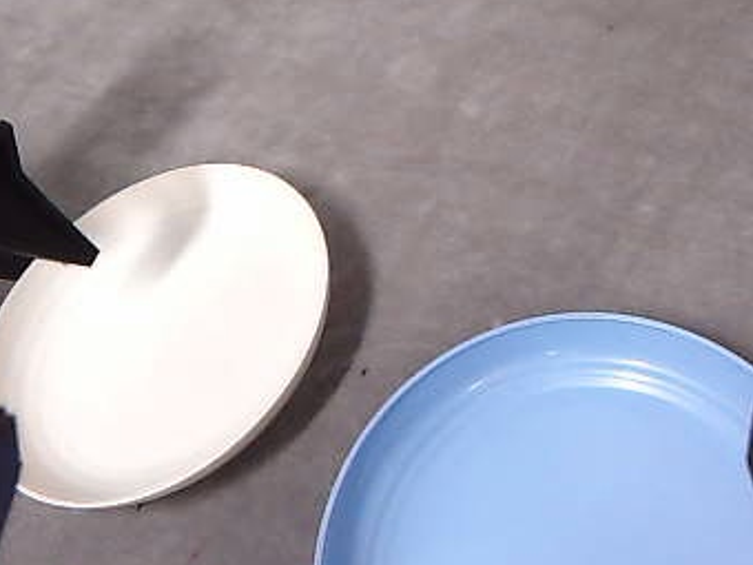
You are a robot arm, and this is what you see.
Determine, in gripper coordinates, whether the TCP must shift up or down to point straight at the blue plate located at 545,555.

down

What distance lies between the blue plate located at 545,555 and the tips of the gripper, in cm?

29

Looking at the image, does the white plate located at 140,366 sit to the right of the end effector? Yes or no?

No

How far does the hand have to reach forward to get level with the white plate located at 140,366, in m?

0.35

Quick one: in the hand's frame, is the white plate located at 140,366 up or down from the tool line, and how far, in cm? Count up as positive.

-20

